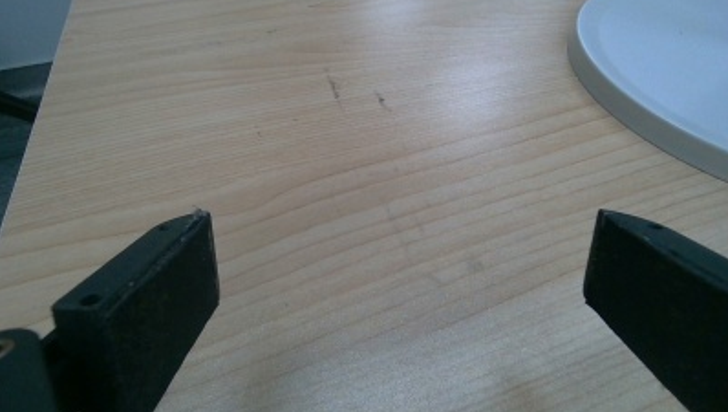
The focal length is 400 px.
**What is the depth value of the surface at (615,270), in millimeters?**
84 millimeters

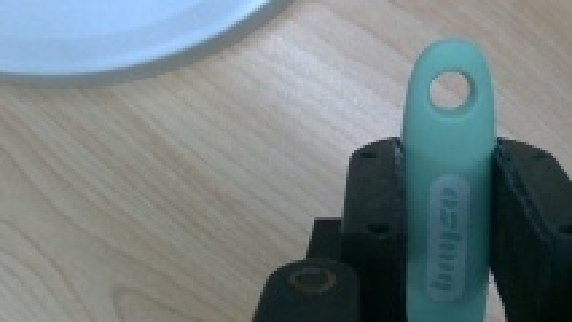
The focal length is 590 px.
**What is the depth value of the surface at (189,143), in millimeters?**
198 millimeters

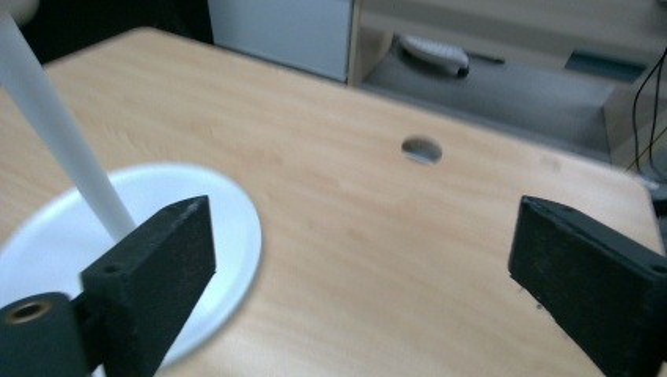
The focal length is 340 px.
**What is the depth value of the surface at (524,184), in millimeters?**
376 millimeters

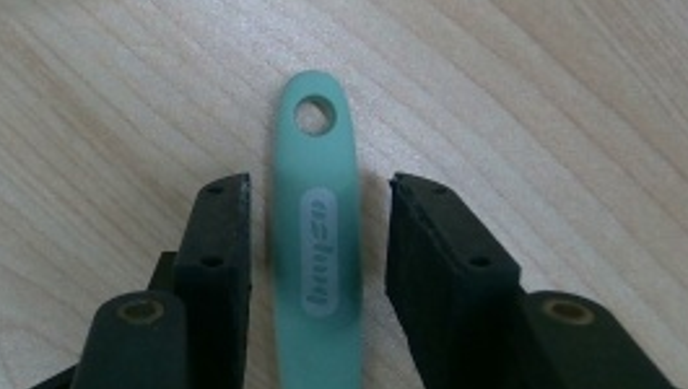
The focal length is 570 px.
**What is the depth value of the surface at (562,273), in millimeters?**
126 millimeters

